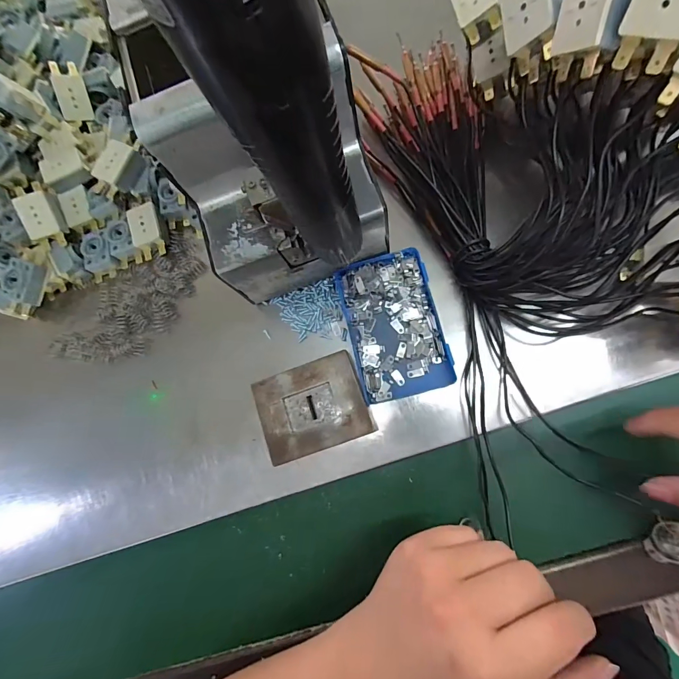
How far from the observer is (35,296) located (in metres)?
0.340

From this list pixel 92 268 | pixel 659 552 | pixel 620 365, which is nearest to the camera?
pixel 659 552

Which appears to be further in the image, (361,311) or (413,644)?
(361,311)

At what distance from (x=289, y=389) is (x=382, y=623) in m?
0.154

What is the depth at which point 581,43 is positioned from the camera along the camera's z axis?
0.183 meters

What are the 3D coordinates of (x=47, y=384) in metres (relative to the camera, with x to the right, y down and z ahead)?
(-0.391, 0.060, 0.503)

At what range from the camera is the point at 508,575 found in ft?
0.609

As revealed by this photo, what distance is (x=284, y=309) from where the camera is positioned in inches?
12.64

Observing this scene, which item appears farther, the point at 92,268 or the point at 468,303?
the point at 92,268

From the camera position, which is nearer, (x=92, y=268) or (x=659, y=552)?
(x=659, y=552)

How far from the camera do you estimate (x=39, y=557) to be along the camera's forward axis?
1.056 ft

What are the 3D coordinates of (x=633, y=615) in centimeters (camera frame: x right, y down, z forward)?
(31.3, 29.3, 39.9)

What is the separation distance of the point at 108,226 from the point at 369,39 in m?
0.338

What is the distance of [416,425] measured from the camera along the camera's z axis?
11.26 inches

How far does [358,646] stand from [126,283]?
337 mm

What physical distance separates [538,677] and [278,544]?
0.202 m

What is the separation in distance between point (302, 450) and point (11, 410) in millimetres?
442

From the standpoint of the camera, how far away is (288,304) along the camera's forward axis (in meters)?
0.321

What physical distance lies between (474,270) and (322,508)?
0.732 ft

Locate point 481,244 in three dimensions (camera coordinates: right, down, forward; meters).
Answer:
(0.105, -0.070, 0.278)

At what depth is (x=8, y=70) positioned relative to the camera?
1.199 feet

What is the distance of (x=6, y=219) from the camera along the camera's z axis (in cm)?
34.8

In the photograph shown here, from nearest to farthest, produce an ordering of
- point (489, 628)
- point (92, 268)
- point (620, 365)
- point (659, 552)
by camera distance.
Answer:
point (489, 628) < point (659, 552) < point (620, 365) < point (92, 268)
